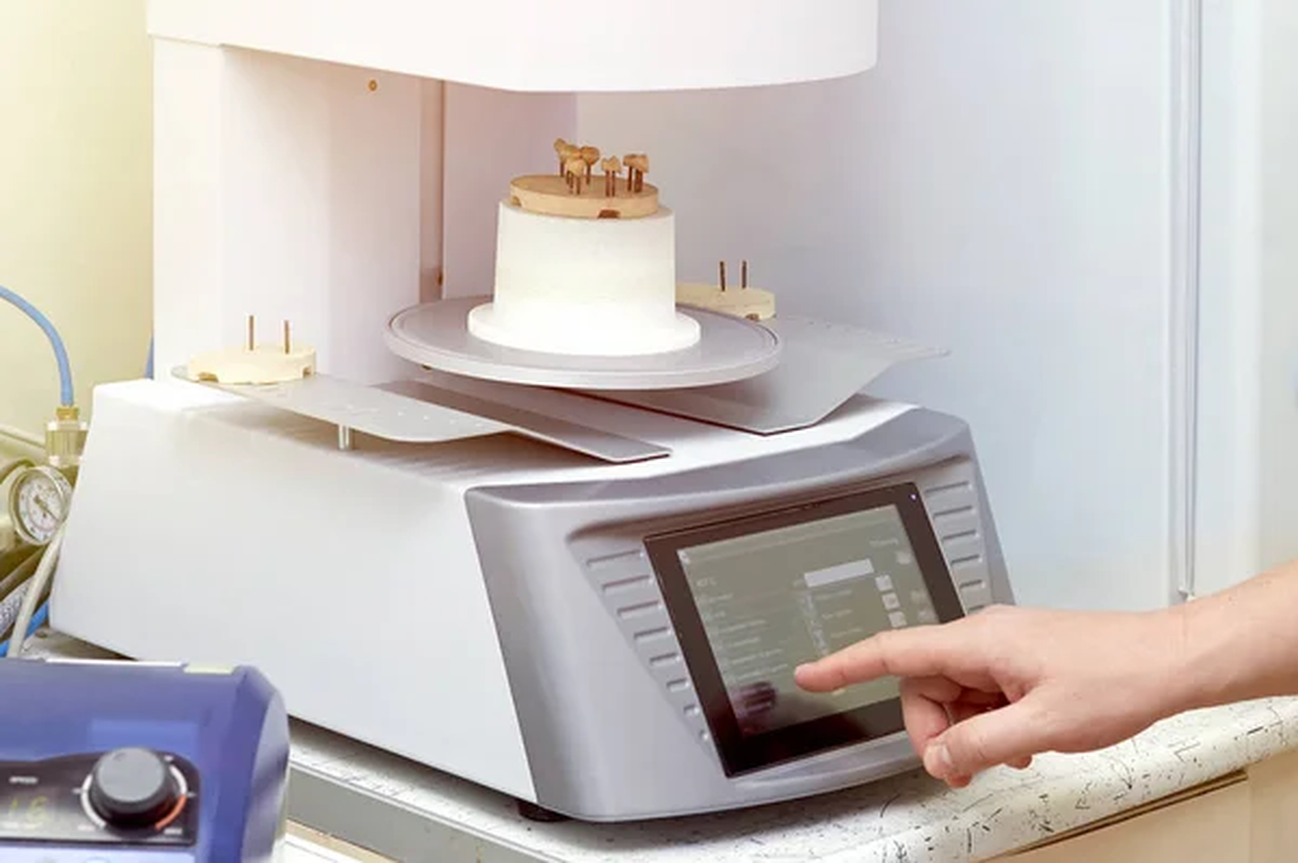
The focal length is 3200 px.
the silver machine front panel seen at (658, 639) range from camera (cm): 154
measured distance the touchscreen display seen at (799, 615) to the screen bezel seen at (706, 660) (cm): 6
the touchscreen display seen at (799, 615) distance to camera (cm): 160
